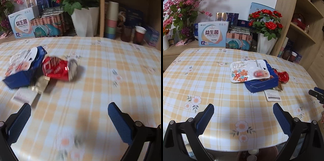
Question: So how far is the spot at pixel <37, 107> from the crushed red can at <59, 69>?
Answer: Approximately 4.8 inches

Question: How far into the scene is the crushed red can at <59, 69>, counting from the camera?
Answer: Approximately 10.3 inches

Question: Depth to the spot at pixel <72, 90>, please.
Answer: Approximately 10.4 inches

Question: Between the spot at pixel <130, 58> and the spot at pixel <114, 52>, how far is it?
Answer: Approximately 2.9 inches

